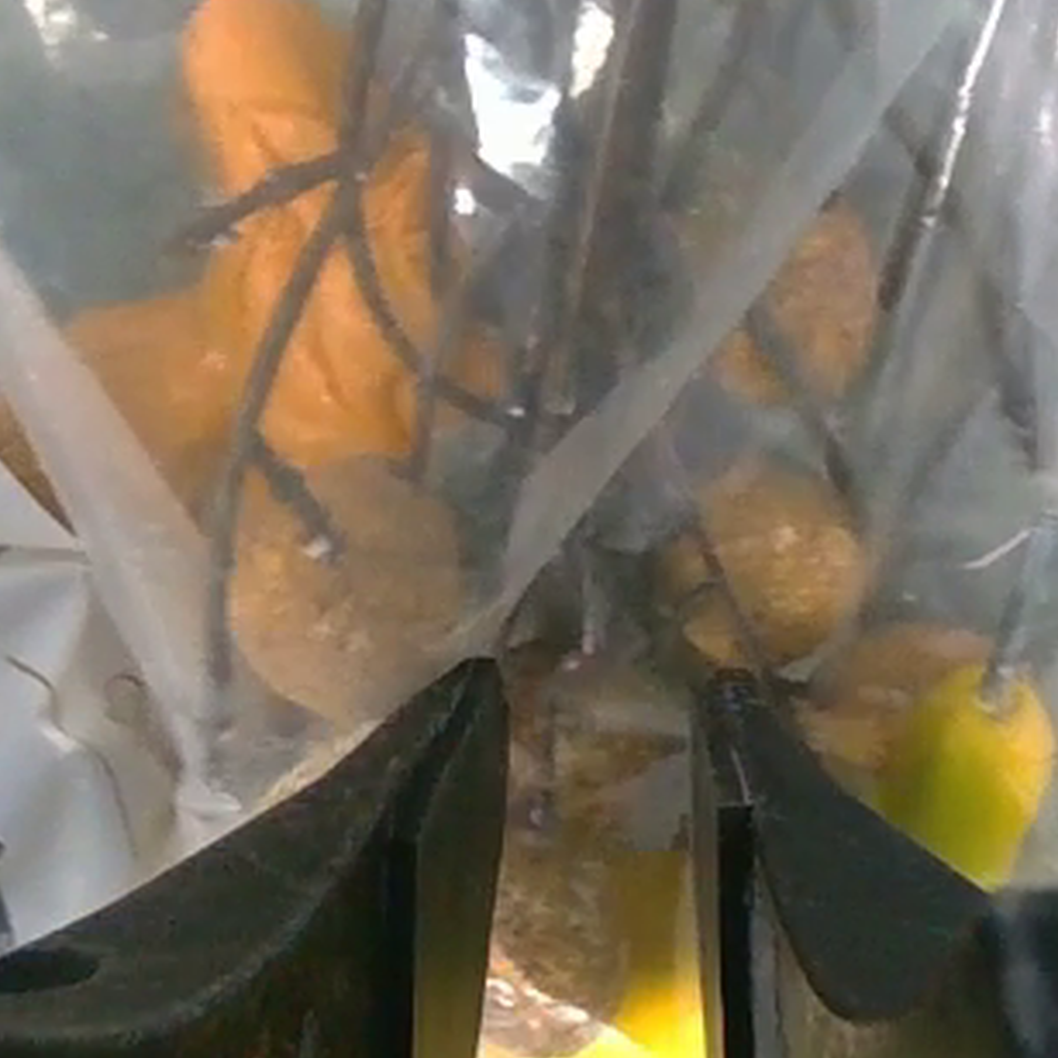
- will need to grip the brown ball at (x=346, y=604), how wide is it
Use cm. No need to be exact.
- That'd be about 3cm.
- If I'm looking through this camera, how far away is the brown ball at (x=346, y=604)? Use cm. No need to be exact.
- About 16cm.
